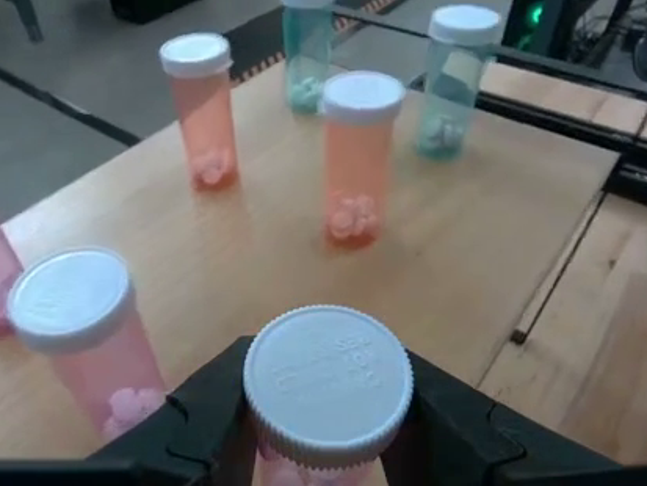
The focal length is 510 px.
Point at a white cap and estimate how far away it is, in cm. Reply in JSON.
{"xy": [326, 361], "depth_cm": 8.1}
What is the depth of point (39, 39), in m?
2.76
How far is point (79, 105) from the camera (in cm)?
224.5
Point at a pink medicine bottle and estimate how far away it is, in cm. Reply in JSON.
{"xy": [72, 298], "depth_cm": 10.9}
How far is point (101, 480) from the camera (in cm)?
3.4
